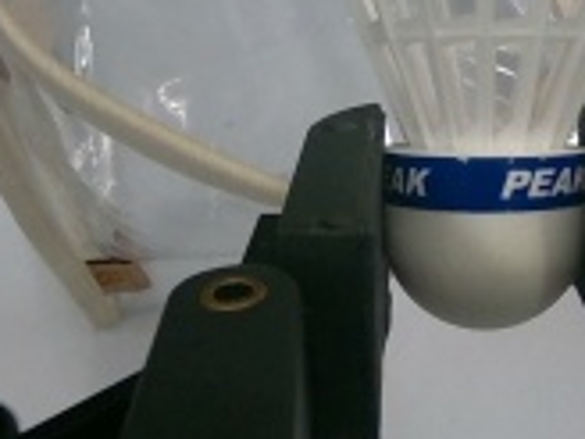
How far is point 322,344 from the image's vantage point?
7.7 cm

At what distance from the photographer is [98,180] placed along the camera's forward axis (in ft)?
1.202

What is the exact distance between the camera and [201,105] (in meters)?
0.369

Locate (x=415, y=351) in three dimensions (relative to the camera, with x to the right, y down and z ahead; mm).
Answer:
(51, 54, 318)

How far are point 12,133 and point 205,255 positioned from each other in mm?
135

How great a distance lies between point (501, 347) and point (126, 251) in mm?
151

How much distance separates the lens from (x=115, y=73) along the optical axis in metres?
0.383

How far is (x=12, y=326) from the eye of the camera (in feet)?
1.152

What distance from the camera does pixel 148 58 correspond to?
0.382 meters

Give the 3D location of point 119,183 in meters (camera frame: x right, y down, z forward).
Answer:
(-0.075, -0.016, 0.363)

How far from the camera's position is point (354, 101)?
13.98 inches

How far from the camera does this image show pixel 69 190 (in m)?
0.264

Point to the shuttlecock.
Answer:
[494, 30]
